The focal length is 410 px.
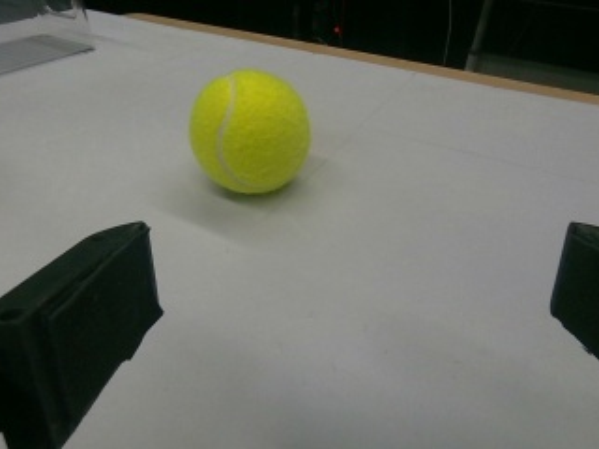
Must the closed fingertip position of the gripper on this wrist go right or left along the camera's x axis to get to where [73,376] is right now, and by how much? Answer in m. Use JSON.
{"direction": "left", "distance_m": 0.049}

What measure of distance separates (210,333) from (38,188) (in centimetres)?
15.5

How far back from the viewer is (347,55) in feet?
1.55

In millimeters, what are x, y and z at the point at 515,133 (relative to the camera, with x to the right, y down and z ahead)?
(168, -70, 306)

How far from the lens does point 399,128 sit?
1.019 ft

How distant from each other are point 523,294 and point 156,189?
0.20 meters

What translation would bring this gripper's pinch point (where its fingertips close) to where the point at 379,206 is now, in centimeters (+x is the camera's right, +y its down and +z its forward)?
(3.1, -1.7, 12.0)

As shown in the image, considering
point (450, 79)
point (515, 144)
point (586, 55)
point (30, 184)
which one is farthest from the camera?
point (586, 55)

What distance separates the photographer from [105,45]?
463 mm

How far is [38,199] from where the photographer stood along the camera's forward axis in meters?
0.23

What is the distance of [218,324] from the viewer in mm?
168

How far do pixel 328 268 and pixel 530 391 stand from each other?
9.5 cm

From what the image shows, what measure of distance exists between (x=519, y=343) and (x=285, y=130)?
142mm

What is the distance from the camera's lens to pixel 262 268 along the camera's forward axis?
0.19 m

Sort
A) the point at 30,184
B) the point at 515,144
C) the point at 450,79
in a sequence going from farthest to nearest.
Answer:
the point at 450,79 > the point at 515,144 > the point at 30,184

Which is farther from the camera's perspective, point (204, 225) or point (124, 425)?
point (204, 225)

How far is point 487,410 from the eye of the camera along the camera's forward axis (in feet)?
0.46

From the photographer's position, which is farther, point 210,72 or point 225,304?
point 210,72

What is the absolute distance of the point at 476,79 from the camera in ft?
1.41

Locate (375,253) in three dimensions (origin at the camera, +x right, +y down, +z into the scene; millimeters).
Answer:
(38, 14, 202)

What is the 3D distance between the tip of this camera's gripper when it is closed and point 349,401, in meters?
0.06

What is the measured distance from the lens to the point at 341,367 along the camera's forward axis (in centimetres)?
15.3

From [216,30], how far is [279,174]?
40.8 cm

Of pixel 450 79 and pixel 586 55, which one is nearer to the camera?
pixel 450 79

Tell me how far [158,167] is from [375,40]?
162.0cm

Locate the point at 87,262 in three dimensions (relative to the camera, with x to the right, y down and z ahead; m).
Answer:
(-0.036, 0.006, 0.070)

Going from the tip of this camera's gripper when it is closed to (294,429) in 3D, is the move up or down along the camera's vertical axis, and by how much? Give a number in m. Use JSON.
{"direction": "down", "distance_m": 0.062}
